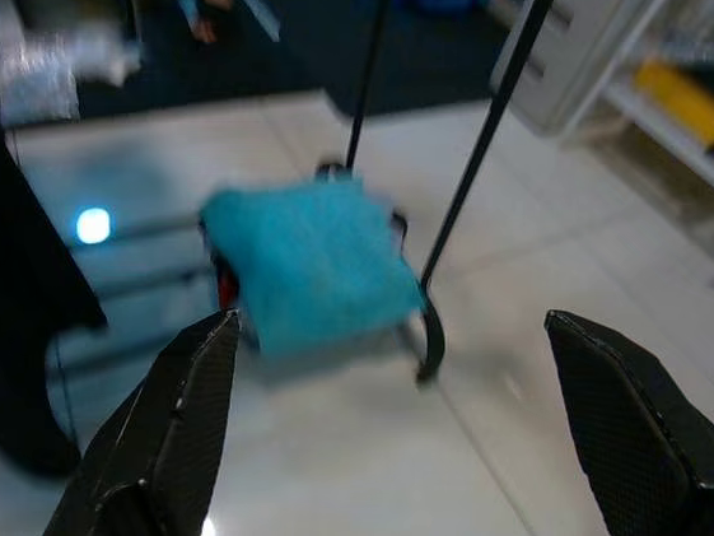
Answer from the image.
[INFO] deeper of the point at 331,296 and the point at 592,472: The point at 331,296.
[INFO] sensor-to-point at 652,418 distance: 7.7 cm.
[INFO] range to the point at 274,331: 77.0 cm.
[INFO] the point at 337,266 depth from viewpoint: 78.3 cm.
